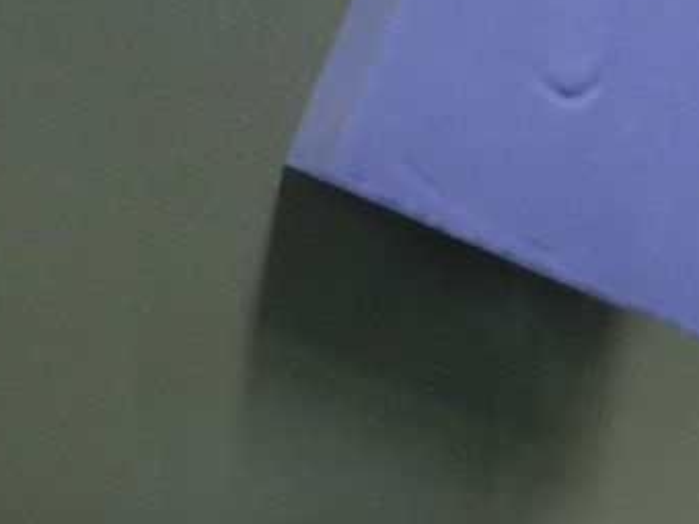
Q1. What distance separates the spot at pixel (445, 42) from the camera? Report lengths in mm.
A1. 105 millimetres

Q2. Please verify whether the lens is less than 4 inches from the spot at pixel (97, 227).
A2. no

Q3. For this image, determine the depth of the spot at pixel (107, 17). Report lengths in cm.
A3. 15.5 centimetres

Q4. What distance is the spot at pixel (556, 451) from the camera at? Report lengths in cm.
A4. 17.7 centimetres

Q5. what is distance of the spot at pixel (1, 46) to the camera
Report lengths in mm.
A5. 153 millimetres

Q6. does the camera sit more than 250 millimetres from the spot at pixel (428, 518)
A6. no

